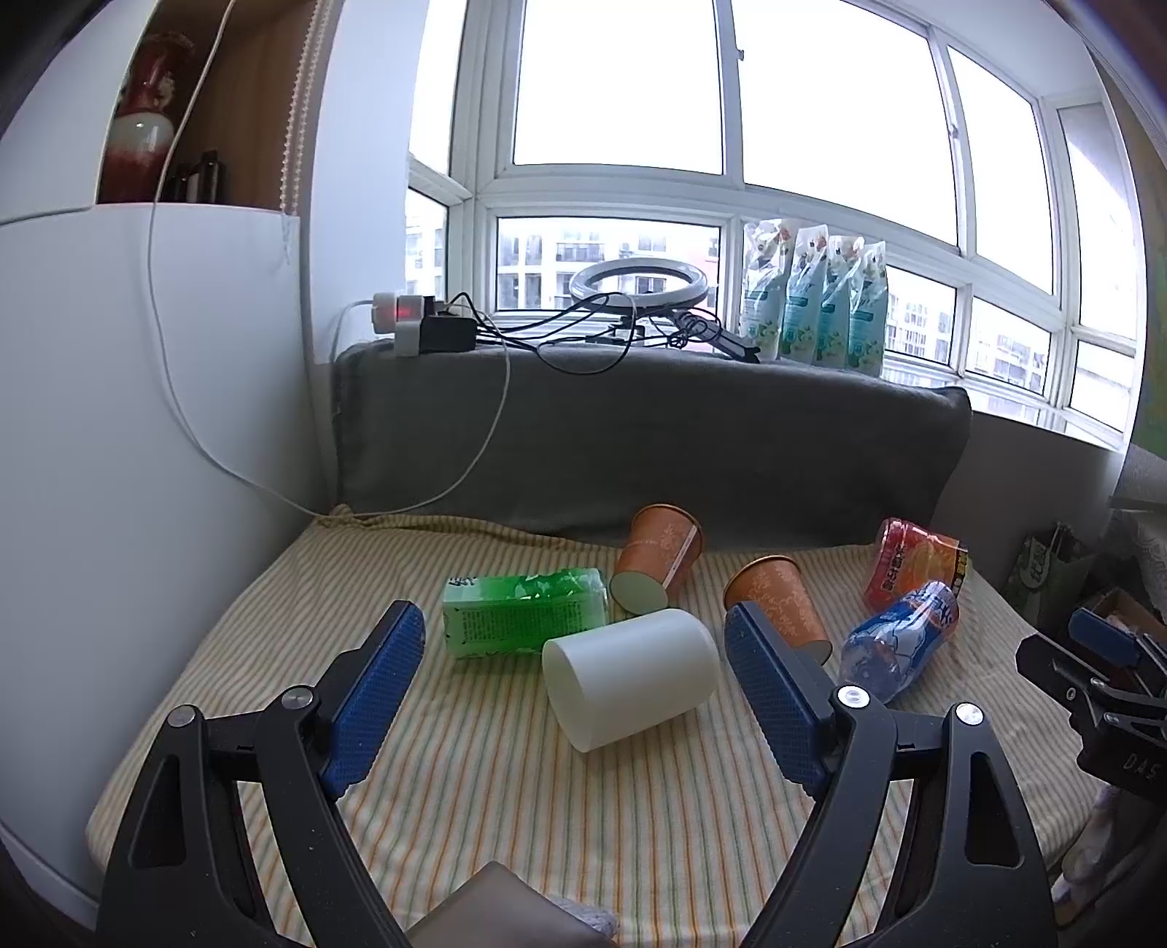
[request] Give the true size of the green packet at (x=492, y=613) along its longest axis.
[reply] About 11.4 centimeters.
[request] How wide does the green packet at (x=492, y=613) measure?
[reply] It's about 5.5 centimeters across.
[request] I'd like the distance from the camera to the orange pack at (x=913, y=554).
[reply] The depth is 32.1 centimeters.
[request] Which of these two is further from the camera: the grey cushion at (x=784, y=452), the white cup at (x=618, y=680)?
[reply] It's the grey cushion.
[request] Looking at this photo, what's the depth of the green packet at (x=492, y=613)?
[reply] I'd say 29.7 centimeters.
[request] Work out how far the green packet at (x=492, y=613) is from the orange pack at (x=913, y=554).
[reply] Best guess: 36.6 centimeters.
